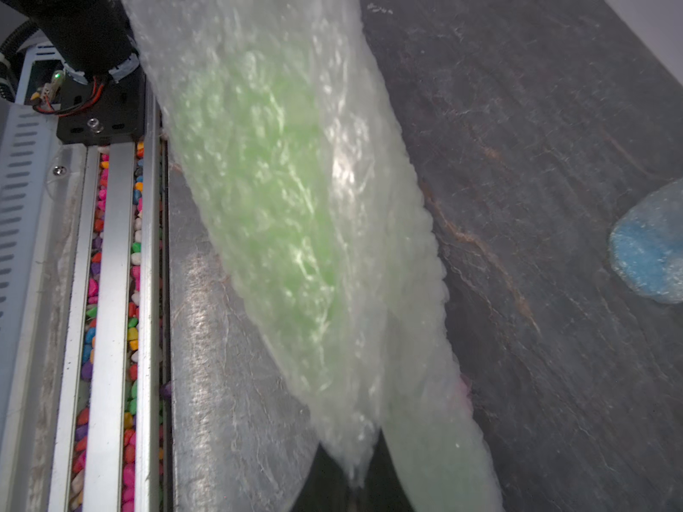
**Question:** So which is further, the spot at (528, 36) or the spot at (250, 410)?
a. the spot at (250, 410)
b. the spot at (528, 36)
**Answer:** b

**Question:** Quick one: depth of the spot at (535, 411)?
a. 369 millimetres
b. 229 millimetres
**Answer:** b

**Question:** I'd like the distance from the camera to the spot at (582, 446).
a. 223 millimetres
b. 50 millimetres
c. 105 millimetres
**Answer:** a

**Question:** How much distance separates the camera from the spot at (63, 215)?
a. 377 millimetres
b. 253 millimetres
**Answer:** b

**Question:** How far away does the spot at (651, 104) sit from the point where this was shot?
a. 1331 millimetres
b. 390 millimetres
c. 587 millimetres
d. 884 millimetres
**Answer:** b

**Question:** What's the camera's distance to the spot at (469, 105)?
a. 350 millimetres
b. 668 millimetres
**Answer:** a

